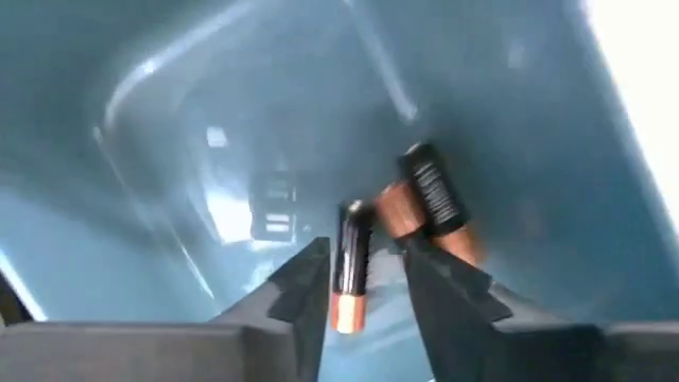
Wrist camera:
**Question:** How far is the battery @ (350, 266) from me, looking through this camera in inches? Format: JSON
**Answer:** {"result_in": 5.1}

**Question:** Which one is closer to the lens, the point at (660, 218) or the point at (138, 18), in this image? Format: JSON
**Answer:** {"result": "point at (138, 18)"}

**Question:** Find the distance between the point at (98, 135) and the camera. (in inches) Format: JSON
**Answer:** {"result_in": 5.1}

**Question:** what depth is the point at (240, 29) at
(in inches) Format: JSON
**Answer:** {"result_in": 4.9}

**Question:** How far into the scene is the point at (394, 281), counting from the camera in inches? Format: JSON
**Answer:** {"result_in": 5.5}

